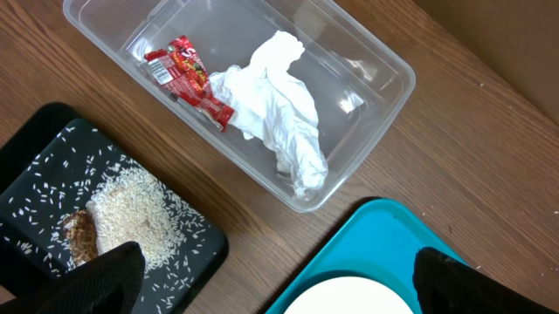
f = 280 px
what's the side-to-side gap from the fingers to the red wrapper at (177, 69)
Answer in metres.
0.127 metres left.
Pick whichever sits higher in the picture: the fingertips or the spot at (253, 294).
The fingertips.
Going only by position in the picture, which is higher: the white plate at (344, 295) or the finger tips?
The finger tips.
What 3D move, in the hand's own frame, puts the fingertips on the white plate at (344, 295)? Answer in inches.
3.2 inches right, 9.5 inches down, 6.9 inches forward.
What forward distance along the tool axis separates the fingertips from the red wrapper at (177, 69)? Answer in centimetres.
29.0 centimetres.
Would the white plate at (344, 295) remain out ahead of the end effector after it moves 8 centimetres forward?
Yes.
